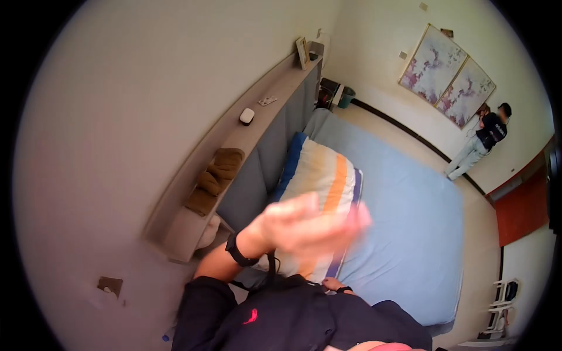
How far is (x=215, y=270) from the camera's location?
0.29m

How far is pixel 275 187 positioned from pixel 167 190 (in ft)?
2.22

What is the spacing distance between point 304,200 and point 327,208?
0.77 meters

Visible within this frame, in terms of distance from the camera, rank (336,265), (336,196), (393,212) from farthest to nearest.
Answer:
1. (393,212)
2. (336,196)
3. (336,265)

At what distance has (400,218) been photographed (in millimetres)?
1129

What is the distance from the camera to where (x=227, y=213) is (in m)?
0.60

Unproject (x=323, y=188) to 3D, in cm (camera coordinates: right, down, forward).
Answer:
(19.1, 0.0, 93.1)

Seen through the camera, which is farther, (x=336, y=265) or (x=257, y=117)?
(x=336, y=265)

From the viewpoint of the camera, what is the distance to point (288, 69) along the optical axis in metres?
0.87

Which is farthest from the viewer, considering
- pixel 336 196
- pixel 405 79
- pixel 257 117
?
pixel 405 79

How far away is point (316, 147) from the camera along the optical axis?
1.02 m

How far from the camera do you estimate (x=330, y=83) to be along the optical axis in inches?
63.04

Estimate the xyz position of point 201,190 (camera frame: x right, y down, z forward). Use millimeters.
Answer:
(-266, 6, 517)

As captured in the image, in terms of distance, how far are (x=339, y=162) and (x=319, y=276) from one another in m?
0.65

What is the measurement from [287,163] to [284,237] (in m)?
0.84

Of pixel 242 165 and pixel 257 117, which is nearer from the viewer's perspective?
pixel 242 165

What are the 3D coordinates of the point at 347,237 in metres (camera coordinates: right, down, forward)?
(0.333, 0.266, 0.919)

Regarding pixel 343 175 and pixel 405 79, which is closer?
pixel 343 175

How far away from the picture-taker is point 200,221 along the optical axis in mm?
481

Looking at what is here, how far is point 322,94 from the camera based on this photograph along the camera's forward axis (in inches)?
59.92

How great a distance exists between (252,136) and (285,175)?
1.304 feet

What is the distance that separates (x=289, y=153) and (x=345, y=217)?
18.72 inches

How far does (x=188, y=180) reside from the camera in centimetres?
48.2
